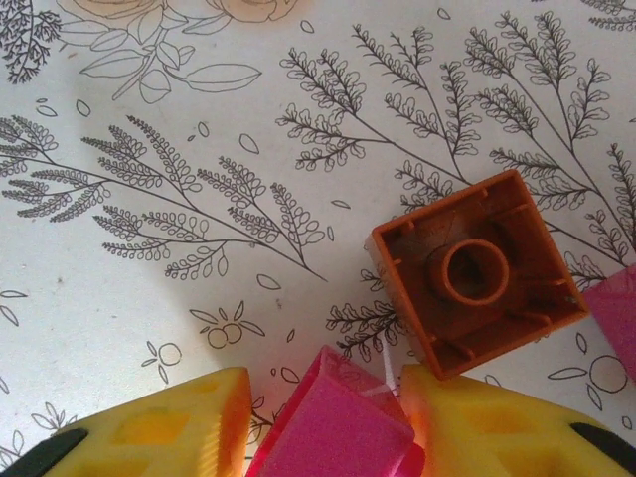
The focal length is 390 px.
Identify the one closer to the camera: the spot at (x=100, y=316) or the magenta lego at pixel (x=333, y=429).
The magenta lego at pixel (x=333, y=429)

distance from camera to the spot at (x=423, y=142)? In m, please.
About 0.102 meters

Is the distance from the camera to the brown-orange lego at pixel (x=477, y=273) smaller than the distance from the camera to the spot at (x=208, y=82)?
Yes

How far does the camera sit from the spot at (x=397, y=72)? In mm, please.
About 104 millimeters

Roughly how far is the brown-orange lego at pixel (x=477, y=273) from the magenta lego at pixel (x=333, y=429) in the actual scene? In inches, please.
About 1.7 inches

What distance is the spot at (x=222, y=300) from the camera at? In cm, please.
About 9.8 centimeters

